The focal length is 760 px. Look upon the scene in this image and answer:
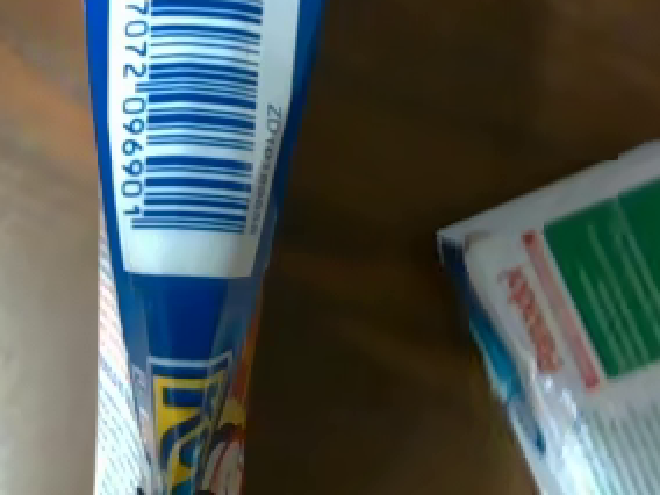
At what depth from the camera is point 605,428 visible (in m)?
0.165

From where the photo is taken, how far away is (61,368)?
17.7 cm

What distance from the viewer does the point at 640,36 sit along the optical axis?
189 mm

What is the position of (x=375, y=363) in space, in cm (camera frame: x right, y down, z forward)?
(1.0, 2.8, 18.8)

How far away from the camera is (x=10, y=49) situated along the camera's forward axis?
167mm

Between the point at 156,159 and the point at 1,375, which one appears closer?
the point at 156,159

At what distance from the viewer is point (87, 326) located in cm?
17.6

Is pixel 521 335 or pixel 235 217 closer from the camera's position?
pixel 235 217

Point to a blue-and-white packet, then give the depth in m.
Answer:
[207, 73], 0.081 m

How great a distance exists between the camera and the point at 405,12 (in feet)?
0.592

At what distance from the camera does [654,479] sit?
167mm

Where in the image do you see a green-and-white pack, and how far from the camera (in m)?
(637,398), 0.166 m

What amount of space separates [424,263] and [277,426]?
0.173 feet

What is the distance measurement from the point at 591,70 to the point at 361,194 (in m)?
0.058

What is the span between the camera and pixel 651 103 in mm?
191

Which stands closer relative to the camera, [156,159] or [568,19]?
[156,159]

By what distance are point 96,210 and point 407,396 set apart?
8.8 cm

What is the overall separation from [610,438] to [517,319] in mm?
30

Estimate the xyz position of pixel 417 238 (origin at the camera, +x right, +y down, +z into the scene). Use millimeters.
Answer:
(19, -2, 187)
